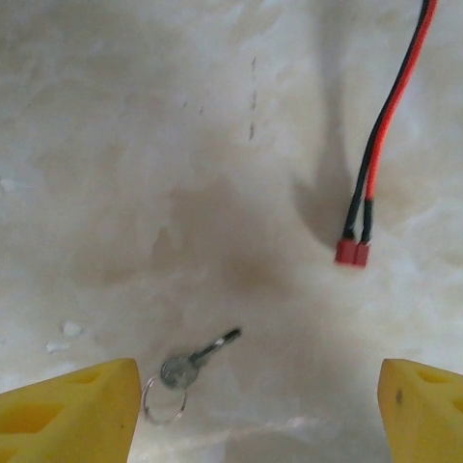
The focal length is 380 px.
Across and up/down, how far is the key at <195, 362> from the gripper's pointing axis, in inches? Left: 1.1in, down: 2.0in
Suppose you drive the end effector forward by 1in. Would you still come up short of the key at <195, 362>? Yes
